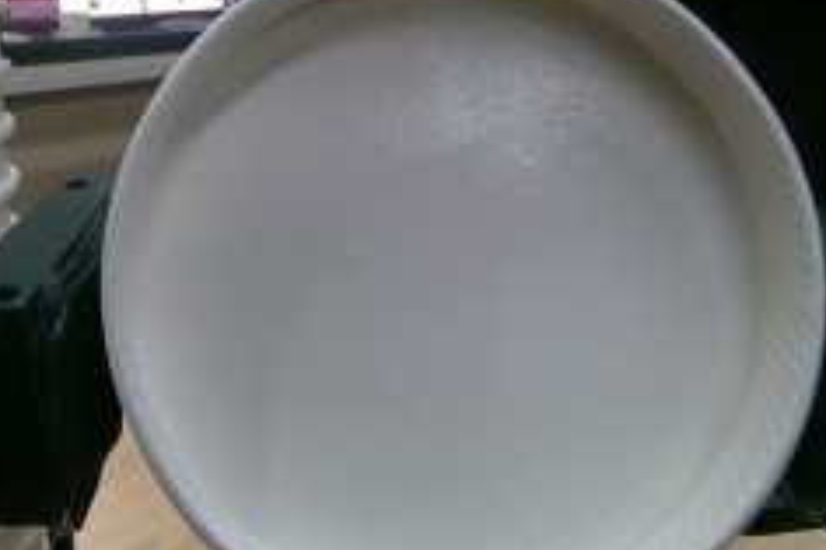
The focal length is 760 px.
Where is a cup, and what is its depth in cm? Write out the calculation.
Position in the image: (456, 267)
Edges: (103, 273), (824, 273)
Apparent size = 824 - 103 = 721 px
Physical size ≈ 7.2 cm
Depth = focal length · physical size / apparent size = 760 · 7.2 / 721 = 7.6 cm
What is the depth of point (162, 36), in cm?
152.3
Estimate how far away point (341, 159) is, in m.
0.09
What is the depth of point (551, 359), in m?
0.08
